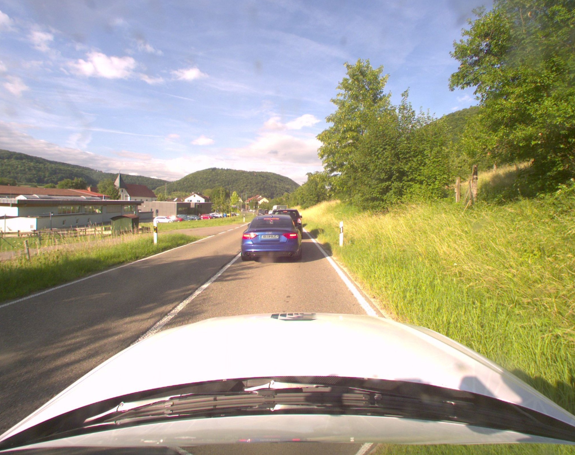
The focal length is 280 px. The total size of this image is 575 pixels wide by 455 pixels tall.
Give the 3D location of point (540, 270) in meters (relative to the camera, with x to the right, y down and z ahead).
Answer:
(4.04, 0.66, 4.42)

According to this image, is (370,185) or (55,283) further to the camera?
(370,185)

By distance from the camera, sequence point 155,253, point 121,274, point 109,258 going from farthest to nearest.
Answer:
point 155,253, point 109,258, point 121,274

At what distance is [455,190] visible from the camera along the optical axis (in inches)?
593

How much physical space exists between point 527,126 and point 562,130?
3.79ft

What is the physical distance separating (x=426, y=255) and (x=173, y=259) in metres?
7.14

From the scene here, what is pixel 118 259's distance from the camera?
26.9ft

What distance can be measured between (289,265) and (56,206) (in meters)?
59.3

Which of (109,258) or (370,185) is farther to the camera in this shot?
(370,185)

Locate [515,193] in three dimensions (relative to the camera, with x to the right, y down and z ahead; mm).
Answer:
(7660, -1147, 9136)

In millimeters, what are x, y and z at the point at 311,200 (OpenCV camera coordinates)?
(5236, -5771, 58646)

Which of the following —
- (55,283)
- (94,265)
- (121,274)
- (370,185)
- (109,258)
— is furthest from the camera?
(370,185)

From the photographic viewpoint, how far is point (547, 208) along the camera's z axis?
6799 mm

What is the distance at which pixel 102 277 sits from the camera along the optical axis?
6.48 metres

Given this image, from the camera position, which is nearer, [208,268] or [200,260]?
[208,268]

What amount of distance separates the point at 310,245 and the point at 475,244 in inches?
250

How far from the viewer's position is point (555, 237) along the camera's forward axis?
5.30 m

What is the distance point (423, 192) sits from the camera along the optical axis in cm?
1583

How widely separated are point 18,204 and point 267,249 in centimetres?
5444

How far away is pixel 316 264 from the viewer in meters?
7.66

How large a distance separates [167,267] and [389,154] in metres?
13.9

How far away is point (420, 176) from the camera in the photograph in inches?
653

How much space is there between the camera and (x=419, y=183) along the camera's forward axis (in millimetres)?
18007
